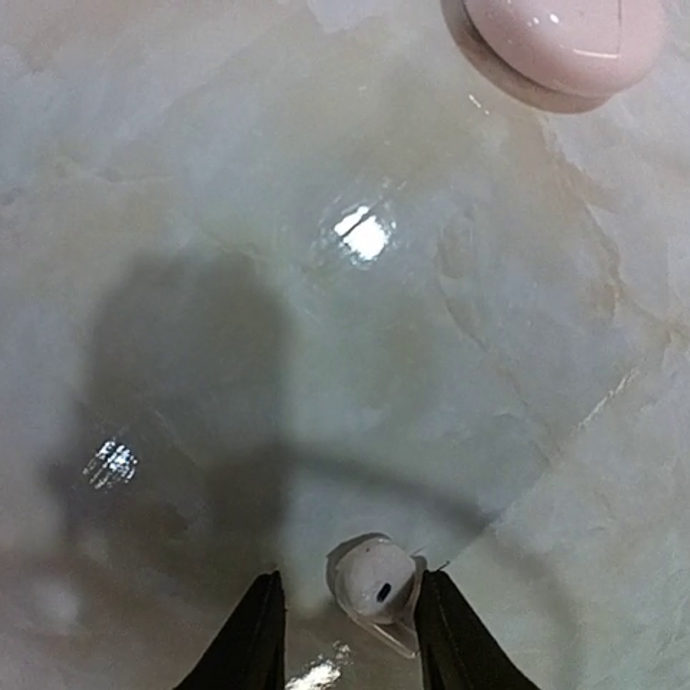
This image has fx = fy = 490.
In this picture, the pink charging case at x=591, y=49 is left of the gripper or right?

right

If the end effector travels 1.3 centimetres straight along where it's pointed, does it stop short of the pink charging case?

yes

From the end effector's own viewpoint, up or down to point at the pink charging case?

up

